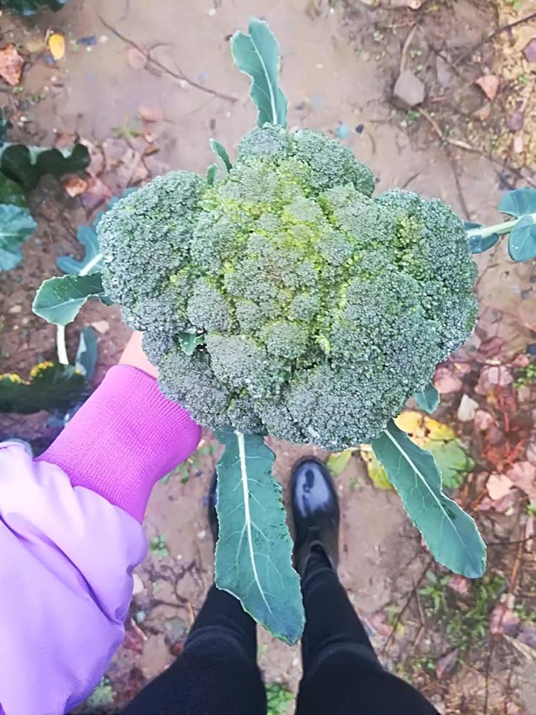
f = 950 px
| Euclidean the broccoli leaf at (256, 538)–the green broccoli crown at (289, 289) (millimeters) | 161 |
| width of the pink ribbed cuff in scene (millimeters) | 86 |
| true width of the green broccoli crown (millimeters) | 215 |
